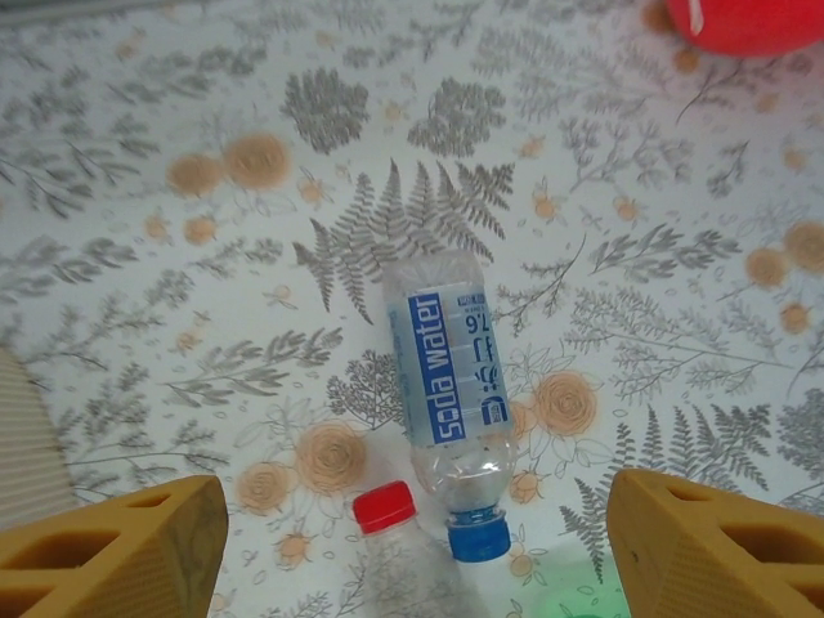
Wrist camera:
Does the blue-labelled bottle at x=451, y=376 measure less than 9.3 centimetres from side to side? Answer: Yes
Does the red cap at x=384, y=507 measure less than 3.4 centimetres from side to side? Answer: Yes
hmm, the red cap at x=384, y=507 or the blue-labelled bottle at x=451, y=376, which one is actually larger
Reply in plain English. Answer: bigger is the blue-labelled bottle
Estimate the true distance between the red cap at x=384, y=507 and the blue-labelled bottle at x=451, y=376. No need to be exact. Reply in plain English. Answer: roughly 8 centimetres
